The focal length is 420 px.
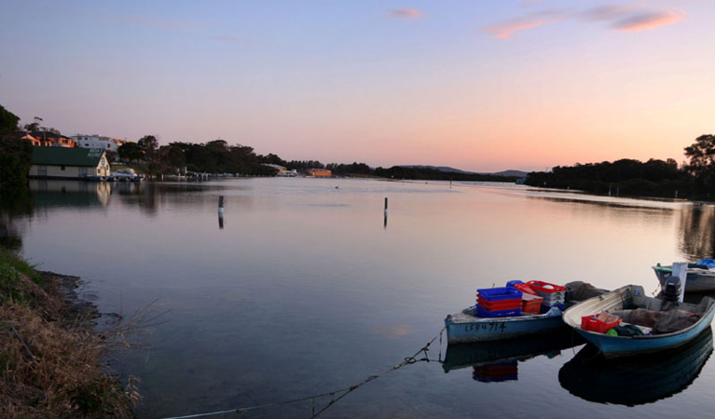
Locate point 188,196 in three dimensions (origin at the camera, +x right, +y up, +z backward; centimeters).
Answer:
(-2223, 166, -5581)

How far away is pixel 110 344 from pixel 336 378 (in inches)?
174

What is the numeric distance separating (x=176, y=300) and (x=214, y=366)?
5.33 metres

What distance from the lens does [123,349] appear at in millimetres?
9688

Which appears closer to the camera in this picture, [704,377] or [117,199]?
[704,377]

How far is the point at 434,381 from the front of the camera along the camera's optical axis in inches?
369

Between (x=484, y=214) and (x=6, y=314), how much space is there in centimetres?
4674

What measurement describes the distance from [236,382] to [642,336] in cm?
986

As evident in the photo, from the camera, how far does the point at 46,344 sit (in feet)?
21.5

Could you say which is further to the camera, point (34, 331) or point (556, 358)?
point (556, 358)

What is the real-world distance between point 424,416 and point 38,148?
9527 centimetres

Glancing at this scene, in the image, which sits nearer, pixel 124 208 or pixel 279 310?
pixel 279 310

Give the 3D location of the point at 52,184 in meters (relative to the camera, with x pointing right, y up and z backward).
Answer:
(-47.01, 3.81, -65.31)

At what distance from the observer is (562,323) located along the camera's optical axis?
1246 cm

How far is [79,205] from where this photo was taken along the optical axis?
39.4 m

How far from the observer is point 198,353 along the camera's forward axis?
977 cm

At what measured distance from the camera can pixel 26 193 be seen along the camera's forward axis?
47875mm

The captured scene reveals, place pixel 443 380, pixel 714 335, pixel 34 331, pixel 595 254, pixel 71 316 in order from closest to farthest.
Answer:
pixel 34 331 → pixel 443 380 → pixel 71 316 → pixel 714 335 → pixel 595 254

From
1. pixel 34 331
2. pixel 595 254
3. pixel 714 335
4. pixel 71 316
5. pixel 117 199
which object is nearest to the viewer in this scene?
pixel 34 331

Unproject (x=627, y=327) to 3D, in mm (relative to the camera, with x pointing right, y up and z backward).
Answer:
(7116, -3104, -11148)

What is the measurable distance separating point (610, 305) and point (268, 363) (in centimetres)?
1076

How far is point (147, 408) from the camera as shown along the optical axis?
24.4 ft

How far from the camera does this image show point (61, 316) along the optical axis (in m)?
11.0
